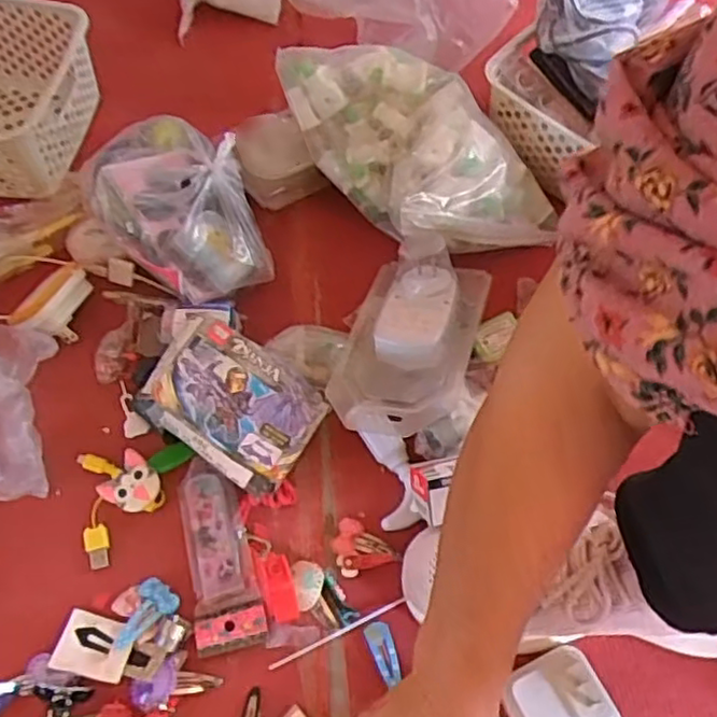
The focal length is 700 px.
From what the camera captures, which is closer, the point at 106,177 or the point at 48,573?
the point at 48,573

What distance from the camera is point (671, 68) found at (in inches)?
7.97

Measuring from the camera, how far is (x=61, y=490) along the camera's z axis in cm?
54.7

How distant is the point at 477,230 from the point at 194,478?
30.6 centimetres

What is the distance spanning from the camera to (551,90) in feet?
2.196

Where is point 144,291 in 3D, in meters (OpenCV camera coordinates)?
(-0.194, -0.061, 0.639)

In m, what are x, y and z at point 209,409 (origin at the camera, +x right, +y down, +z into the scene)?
(-0.110, 0.038, 0.518)

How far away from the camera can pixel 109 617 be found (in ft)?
1.664

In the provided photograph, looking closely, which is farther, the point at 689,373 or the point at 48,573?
the point at 48,573

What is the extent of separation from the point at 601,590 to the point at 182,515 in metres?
0.302

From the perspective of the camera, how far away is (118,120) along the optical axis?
88.6 centimetres

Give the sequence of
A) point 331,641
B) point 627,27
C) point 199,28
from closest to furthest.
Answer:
1. point 331,641
2. point 627,27
3. point 199,28

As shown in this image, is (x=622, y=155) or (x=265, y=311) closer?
(x=622, y=155)

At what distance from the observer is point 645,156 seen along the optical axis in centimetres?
17.7

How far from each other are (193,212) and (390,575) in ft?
1.099

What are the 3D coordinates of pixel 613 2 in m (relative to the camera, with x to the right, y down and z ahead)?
(0.218, -0.305, 0.602)

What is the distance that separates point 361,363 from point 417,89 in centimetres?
26.5

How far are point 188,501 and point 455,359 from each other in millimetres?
233

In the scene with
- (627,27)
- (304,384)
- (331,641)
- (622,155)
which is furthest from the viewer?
(627,27)

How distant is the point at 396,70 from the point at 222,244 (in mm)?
232

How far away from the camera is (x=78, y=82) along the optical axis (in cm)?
72.6

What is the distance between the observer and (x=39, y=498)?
54.7 cm

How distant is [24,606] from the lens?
521mm
